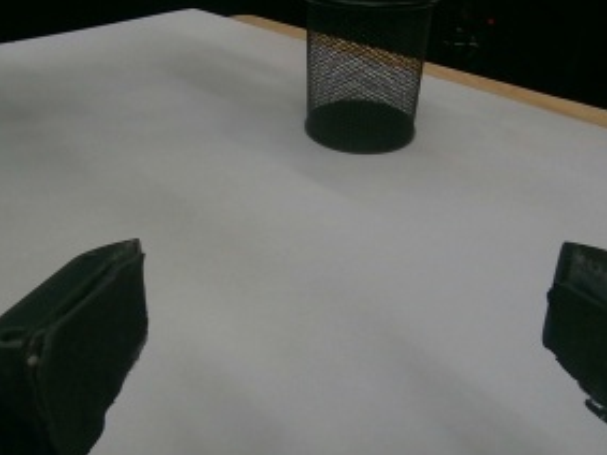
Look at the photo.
From where this photo was taken, how far away is the surface at (282, 237)? Around 25.1 cm.
From where this photo was taken, how far away is the surface at (329, 421)? Around 16.5 cm.
From where this photo was taken, how far away is the surface at (455, 419)? Around 16.7 cm.
From where this photo was taken, how far away is the surface at (16, 183)? Around 28.9 cm.
From where this photo was taken, how far away is the surface at (430, 179)? Around 30.2 cm.
